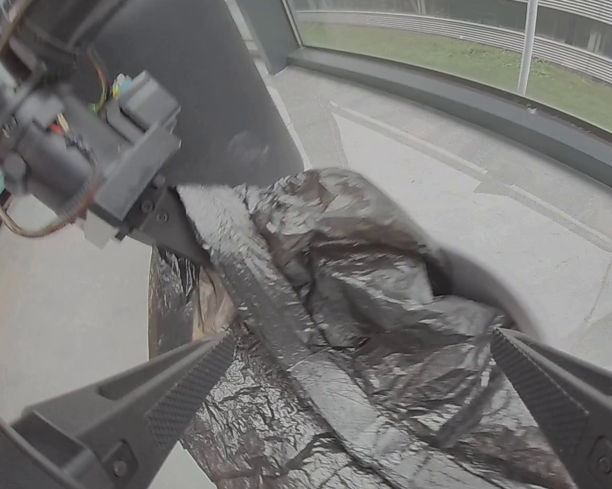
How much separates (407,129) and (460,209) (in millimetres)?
235

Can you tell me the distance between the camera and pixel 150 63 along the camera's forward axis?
242 millimetres

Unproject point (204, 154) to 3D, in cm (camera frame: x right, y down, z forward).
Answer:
(-13.0, -10.8, 32.3)

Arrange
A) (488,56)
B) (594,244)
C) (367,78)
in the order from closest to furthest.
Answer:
(594,244) → (488,56) → (367,78)

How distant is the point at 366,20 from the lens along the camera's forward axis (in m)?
0.565

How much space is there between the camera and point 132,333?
56.7cm

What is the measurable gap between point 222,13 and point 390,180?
388mm

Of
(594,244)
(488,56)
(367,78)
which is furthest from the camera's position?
(367,78)

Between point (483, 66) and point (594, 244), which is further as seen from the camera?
point (483, 66)

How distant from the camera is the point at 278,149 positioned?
0.406 metres

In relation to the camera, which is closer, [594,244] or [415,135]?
[594,244]

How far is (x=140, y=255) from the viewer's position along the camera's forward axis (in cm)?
67.1

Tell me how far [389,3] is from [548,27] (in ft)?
1.247

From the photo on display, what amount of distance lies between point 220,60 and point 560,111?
610 mm

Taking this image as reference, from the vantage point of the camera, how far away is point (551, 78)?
313mm

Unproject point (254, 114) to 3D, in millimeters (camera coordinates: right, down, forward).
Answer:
(-76, -176, 351)

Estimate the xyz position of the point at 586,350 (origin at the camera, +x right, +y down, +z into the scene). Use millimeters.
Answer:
(355, 163, 235)

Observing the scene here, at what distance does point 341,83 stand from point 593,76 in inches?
25.41

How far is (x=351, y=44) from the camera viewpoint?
0.680m

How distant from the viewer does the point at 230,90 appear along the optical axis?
1.034 ft

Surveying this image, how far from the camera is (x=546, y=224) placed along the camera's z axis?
32.2cm

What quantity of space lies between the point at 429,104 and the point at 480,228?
1.136ft
